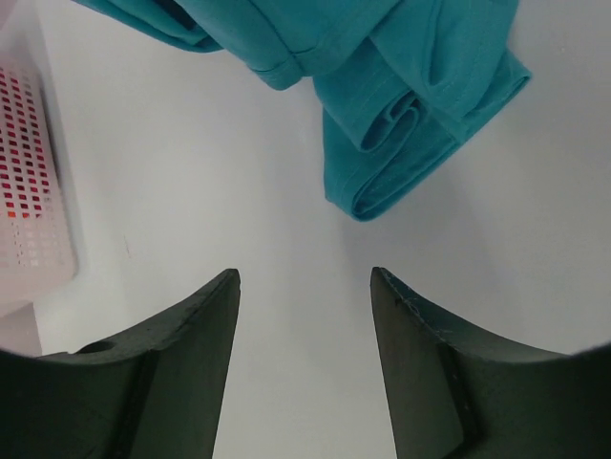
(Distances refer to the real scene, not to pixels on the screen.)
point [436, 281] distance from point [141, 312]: 29.1 cm.
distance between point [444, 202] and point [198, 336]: 16.1 cm.
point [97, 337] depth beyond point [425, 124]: 21.3 cm.
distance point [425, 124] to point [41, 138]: 45.5 cm.
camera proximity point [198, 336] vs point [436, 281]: Point [198, 336].
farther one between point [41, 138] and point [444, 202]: Point [41, 138].
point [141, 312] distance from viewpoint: 37.0 cm.
